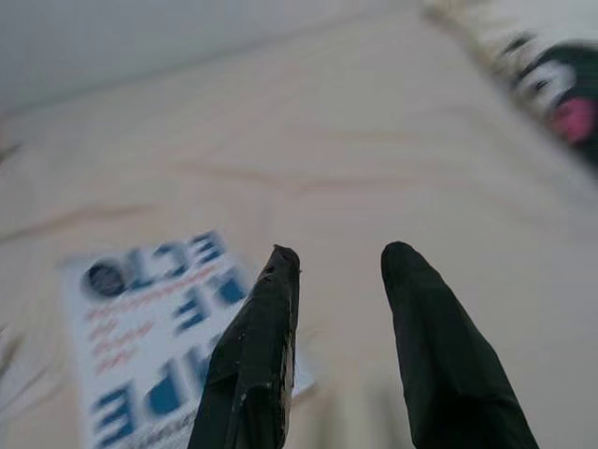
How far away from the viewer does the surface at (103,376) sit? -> 28 cm
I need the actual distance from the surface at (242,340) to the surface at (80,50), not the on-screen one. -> 106 cm
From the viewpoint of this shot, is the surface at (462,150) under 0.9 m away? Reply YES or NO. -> YES
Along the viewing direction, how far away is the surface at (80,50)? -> 89 cm
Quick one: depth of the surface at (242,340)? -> 7 cm
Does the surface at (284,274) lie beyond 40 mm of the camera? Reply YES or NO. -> YES
